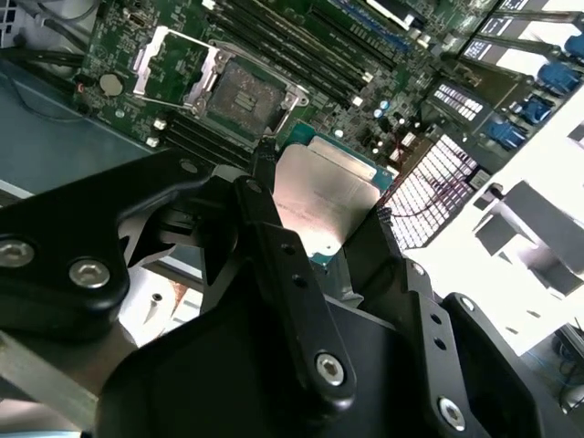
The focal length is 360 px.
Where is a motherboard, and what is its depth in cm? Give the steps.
Position in the image: (205, 78)
Edge pixels: (77, 85), (434, 85)
Size in pixels = 434 − 77 = 357 px
Physical size ≈ 33.0 cm
Distance = focal length × physical size / size in pixels = 360 × 33.0 / 357 = 33.3 cm
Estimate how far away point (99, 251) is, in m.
0.07
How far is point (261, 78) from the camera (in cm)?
32.9
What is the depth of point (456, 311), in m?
0.11
